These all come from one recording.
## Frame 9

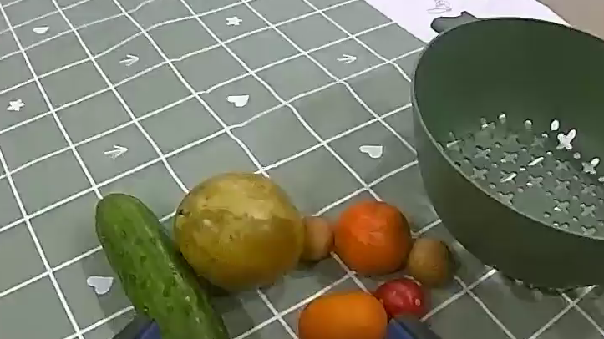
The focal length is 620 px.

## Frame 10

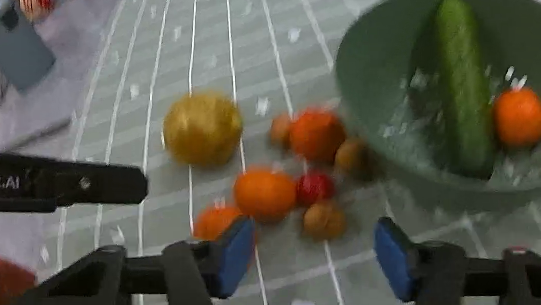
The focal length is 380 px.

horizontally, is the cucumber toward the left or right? right
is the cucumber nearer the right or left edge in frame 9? left
